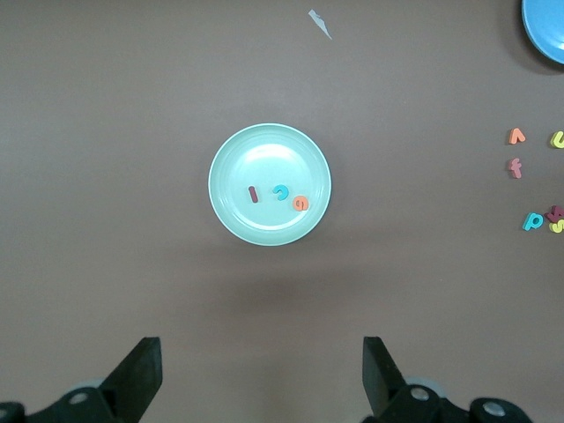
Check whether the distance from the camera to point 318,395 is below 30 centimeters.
No
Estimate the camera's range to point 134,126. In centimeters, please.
Approx. 56.0 centimeters
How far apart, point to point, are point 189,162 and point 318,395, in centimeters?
Approx. 48.0 centimeters
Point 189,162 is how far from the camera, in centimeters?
Approx. 56.8 centimeters
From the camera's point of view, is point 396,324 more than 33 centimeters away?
Yes
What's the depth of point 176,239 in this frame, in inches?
Approx. 23.2 inches
